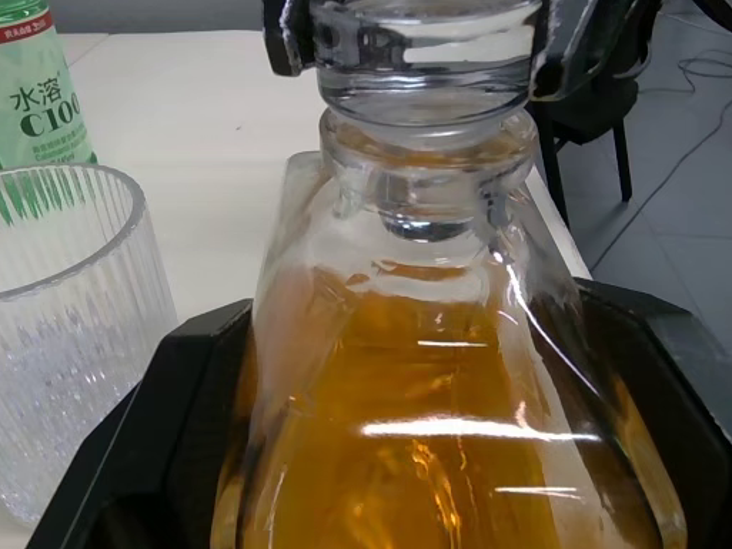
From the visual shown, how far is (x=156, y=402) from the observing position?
0.065 m

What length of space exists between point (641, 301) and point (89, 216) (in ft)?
0.513

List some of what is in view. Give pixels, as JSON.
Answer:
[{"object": "ribbed clear glass", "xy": [23, 322]}]

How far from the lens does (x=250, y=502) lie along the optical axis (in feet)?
0.214

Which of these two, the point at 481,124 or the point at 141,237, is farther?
the point at 141,237

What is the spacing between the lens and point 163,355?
71 millimetres

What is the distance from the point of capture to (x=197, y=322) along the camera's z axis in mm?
79

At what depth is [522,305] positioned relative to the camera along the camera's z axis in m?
0.079

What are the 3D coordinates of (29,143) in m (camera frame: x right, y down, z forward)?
(-0.172, -0.067, 0.279)

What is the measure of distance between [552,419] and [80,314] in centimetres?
11.1

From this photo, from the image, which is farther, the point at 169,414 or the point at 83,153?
the point at 83,153

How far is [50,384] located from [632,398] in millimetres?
129

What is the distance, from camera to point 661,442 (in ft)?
0.219

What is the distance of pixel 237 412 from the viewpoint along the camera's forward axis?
0.072 m

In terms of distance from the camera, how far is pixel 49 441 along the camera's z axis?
14.6 centimetres

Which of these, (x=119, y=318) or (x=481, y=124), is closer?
(x=481, y=124)

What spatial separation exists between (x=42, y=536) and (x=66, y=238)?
0.450ft

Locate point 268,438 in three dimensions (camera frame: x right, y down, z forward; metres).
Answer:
(-0.012, 0.019, 0.067)
